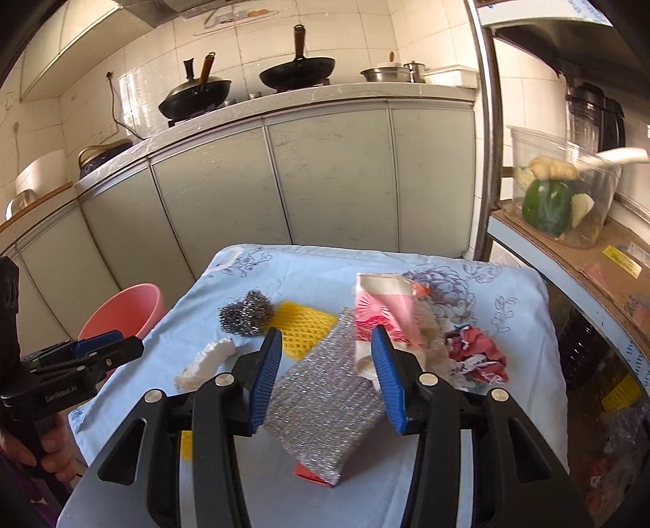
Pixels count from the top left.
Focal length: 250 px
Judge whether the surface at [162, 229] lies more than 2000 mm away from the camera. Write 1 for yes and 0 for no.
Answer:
0
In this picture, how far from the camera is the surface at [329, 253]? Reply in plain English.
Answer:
The surface at [329, 253] lies at roughly 387 mm from the camera.
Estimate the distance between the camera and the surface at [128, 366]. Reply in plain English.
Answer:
The estimated depth of the surface at [128, 366] from the camera is 242 mm.
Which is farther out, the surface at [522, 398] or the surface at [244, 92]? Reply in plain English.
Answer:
Of the surface at [522, 398] and the surface at [244, 92], the more remote from the camera is the surface at [244, 92].
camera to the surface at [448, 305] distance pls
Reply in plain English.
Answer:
The depth of the surface at [448, 305] is 271 mm.
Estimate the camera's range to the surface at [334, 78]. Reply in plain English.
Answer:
Relative to the camera, the surface at [334, 78] sits at a depth of 1045 mm.
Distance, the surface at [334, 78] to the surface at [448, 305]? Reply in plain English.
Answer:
The direct distance between the surface at [334, 78] and the surface at [448, 305] works out to 1303 mm.
